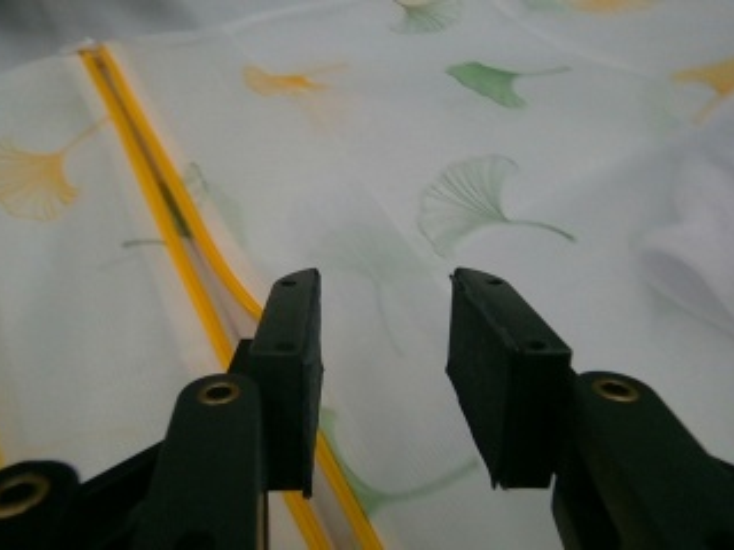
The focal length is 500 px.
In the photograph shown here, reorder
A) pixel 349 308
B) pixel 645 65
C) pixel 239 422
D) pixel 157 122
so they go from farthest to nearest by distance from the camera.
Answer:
pixel 645 65 > pixel 157 122 > pixel 349 308 > pixel 239 422

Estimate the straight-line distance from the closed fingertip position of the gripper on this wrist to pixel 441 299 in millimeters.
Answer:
77

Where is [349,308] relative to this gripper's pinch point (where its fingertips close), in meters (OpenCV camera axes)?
(-0.010, 0.006, 0.067)

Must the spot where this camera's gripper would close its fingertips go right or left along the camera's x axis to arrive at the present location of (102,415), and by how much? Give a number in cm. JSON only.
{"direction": "left", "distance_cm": 8.8}

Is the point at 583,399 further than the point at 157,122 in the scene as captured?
No

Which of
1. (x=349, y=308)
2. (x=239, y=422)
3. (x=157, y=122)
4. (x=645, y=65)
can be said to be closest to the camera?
(x=239, y=422)

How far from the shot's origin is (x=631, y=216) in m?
0.21

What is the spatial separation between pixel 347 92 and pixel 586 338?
16.6 cm

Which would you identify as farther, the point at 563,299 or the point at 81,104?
the point at 81,104

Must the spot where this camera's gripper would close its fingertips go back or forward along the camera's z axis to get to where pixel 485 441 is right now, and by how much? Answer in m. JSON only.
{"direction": "back", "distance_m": 0.029}

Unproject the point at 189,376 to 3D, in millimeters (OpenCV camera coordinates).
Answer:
(-59, 34, 163)

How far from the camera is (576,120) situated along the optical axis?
0.815ft

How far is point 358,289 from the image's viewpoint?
0.607 ft

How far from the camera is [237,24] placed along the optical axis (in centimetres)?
29.6

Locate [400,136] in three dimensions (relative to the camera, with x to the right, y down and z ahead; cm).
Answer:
(1.6, -6.6, 23.8)

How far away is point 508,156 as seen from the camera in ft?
0.76

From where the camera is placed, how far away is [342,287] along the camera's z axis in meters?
0.18

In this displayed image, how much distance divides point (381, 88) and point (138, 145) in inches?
4.92

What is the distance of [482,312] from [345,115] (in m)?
0.18

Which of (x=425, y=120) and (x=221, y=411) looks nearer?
(x=221, y=411)

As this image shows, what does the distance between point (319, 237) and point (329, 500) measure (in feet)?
0.32

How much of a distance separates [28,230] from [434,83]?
205 mm

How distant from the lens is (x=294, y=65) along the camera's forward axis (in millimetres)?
273

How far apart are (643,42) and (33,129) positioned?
33.5cm

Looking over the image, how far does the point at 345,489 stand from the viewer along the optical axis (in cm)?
14.9

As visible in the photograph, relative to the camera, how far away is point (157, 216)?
20.1cm

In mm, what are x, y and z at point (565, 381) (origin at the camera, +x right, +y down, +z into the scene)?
(29, 15, 73)
